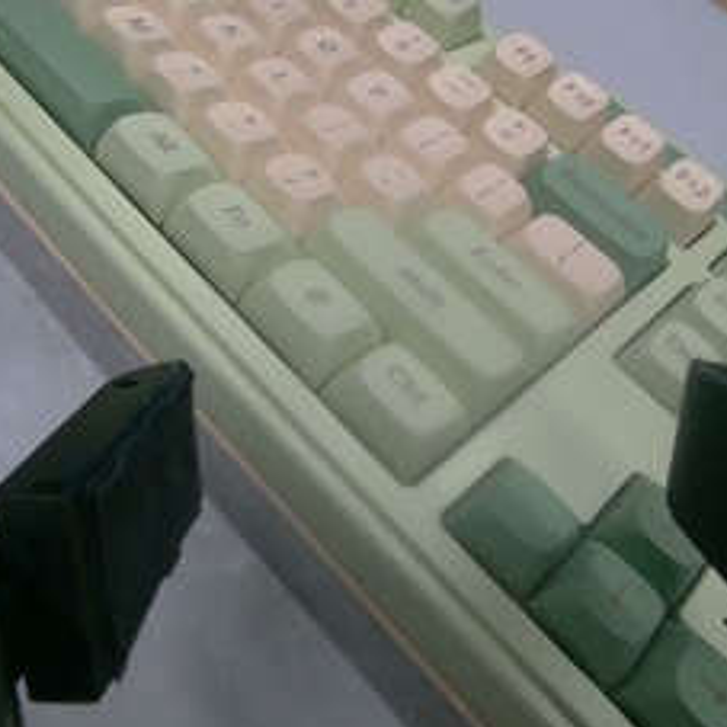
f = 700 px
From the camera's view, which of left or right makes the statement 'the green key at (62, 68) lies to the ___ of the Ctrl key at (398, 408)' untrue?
right
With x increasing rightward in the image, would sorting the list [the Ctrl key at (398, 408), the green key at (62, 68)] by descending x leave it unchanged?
yes
